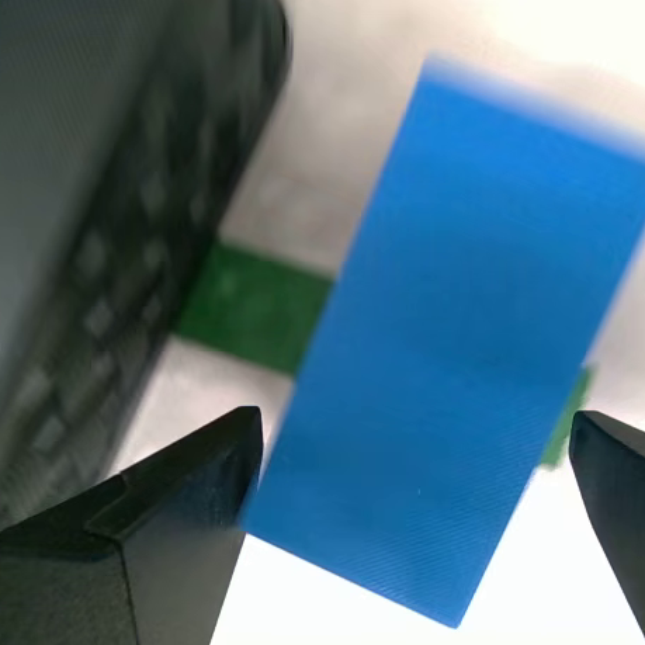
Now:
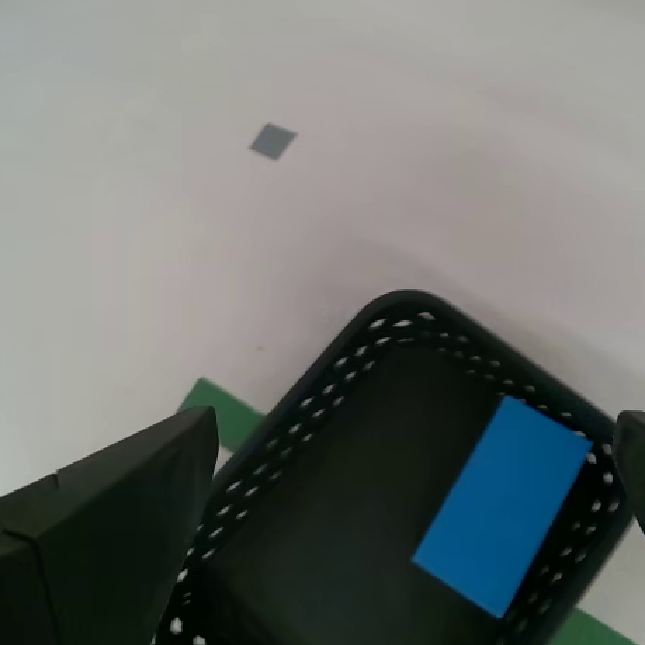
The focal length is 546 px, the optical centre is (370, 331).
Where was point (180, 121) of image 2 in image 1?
out of view
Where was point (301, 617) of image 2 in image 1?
out of view
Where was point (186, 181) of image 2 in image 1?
out of view
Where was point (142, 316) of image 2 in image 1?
out of view
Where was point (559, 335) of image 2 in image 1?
out of view
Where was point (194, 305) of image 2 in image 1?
out of view
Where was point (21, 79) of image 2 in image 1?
out of view
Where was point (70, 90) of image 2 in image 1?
out of view
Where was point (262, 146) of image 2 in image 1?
out of view
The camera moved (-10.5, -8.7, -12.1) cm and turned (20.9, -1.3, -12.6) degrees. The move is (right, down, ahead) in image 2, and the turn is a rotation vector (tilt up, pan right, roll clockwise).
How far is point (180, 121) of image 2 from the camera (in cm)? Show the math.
Match in image 1: out of view, so can't triangulate
Depth: about 36.4 cm
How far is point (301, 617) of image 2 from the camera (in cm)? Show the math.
Match in image 1: out of view, so can't triangulate
Depth: about 26.2 cm
